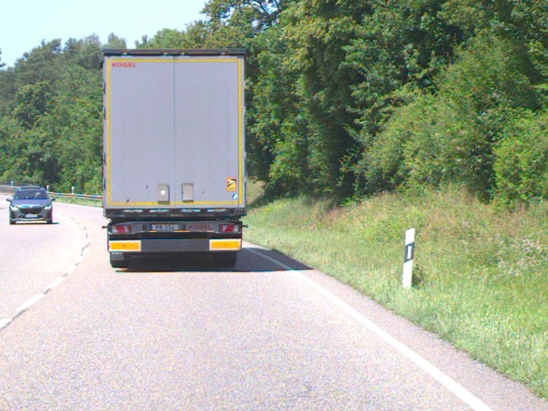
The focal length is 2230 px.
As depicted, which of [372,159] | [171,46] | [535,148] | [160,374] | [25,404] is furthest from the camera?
[372,159]

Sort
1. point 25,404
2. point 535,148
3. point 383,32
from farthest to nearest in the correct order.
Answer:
1. point 383,32
2. point 535,148
3. point 25,404

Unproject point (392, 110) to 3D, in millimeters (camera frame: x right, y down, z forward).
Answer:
(3924, -3088, 73323)

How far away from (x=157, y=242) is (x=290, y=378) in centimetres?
2141

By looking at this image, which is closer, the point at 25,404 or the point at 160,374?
the point at 25,404

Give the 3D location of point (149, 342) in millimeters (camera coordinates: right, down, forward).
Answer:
(-1225, 1341, 21989)

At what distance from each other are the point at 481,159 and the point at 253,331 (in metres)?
31.6

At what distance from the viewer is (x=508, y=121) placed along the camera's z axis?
177ft

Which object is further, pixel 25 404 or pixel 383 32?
pixel 383 32

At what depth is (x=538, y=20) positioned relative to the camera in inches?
1885

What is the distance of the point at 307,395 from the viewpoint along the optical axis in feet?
54.0

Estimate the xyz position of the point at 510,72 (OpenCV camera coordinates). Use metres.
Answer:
(5.80, -3.24, 54.65)

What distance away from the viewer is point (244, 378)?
697 inches

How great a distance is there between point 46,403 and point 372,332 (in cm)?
850

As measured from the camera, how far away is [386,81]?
72921 millimetres

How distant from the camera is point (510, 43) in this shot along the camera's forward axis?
56686 millimetres

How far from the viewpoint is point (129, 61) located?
38.5 metres

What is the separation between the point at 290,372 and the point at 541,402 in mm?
3141

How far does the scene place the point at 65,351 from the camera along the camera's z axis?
20665mm

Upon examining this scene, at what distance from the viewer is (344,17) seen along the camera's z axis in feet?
244

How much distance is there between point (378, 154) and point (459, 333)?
57.6 meters

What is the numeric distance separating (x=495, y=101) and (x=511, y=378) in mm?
37916

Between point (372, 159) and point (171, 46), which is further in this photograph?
point (372, 159)
